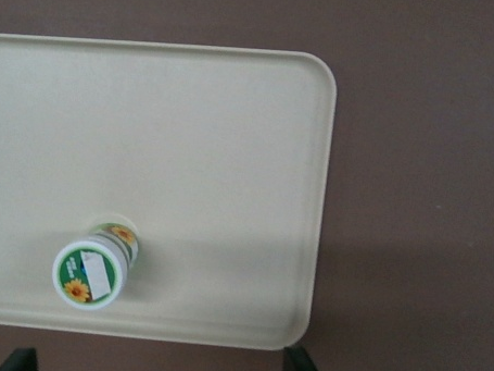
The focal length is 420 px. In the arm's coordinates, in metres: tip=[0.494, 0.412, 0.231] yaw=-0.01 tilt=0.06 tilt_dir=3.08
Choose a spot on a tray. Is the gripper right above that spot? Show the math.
Tray: pixel (108, 130)
Spot straight below the gripper: (194, 231)
Gap right in the picture ≈ -0.077 m
Gap up in the picture ≈ 0.094 m
Picture right, in the arm's axes = (cos(yaw), sin(yaw)) = (cos(-0.01), sin(-0.01)) = (1.000, -0.010)
Picture up, in the arm's axes = (-sin(yaw), cos(yaw)) = (0.010, 1.000)
Move = gap right * picture right + gap up * picture up = -0.077 * (1.000, -0.010) + 0.094 * (0.010, 1.000) = (-0.076, 0.095) m
Target = tip + move = (0.494, 0.412) + (-0.076, 0.095) = (0.418, 0.507) m
Distance to move = sqrt((-0.076)^2 + 0.095^2) = 0.122 m
Lined up (within 0.02 m)? 0.122 >= 0.02, so no
